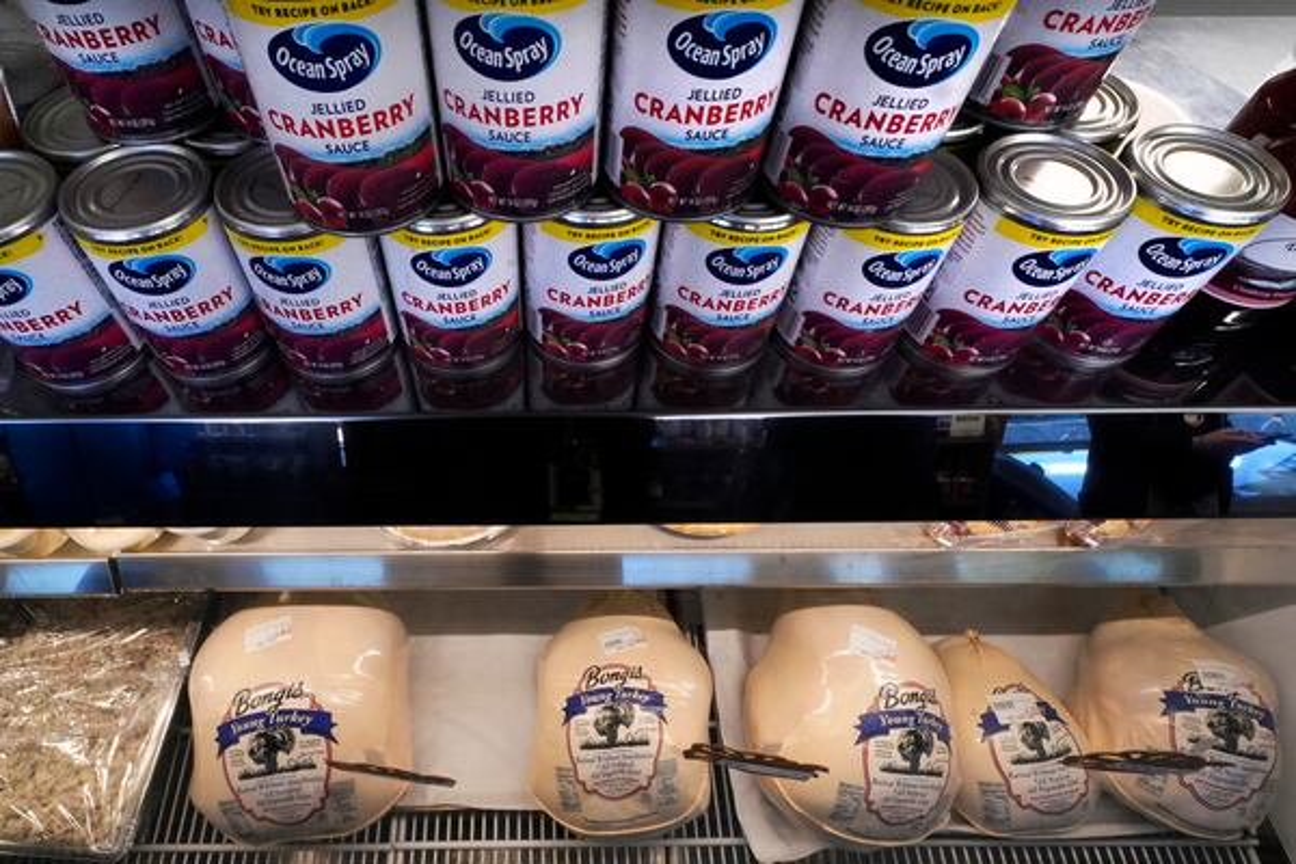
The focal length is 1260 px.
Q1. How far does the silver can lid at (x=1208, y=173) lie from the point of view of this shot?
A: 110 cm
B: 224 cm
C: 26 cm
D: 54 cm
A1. D

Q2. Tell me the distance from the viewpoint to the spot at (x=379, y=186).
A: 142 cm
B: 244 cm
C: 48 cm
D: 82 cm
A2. C

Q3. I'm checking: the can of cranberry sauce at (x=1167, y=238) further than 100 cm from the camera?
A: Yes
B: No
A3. B

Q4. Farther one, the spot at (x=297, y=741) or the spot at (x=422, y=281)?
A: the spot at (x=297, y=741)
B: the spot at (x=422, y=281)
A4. A

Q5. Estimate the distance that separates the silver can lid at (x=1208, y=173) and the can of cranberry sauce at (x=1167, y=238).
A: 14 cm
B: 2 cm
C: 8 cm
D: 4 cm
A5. D

